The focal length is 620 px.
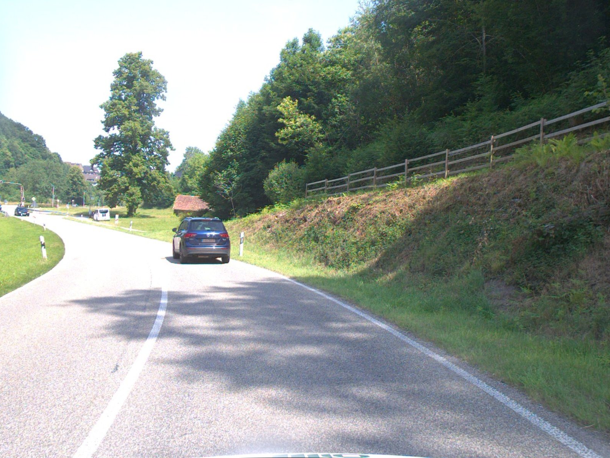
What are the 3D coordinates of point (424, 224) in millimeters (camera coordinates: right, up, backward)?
(3439, 133, -17907)

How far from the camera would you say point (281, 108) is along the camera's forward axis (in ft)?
150

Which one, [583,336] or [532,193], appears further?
[532,193]

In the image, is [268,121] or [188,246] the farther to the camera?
[268,121]

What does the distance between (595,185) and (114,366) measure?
341 inches

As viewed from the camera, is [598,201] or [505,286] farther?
[505,286]

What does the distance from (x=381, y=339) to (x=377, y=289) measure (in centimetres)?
492

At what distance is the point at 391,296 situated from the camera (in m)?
11.9

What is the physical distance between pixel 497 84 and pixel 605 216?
2084cm

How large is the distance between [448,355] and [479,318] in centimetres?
213

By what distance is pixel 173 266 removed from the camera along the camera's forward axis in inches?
831

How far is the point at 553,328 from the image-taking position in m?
8.76

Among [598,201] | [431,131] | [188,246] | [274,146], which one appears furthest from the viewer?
[274,146]

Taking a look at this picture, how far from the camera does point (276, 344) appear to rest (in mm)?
7792

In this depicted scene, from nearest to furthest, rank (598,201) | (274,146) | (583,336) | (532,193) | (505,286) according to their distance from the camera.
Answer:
(583,336) < (598,201) < (505,286) < (532,193) < (274,146)

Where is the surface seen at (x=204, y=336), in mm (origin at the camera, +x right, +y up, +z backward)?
(-1364, -1391, -8339)

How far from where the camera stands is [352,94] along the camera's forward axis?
40474 mm

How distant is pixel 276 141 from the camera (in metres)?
48.4

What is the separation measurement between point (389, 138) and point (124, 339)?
2696 centimetres

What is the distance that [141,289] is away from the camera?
46.2 feet

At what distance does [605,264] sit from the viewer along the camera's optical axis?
9606 millimetres

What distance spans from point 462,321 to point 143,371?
4.80 metres

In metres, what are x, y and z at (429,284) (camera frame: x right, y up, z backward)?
(2.81, -1.20, -13.95)
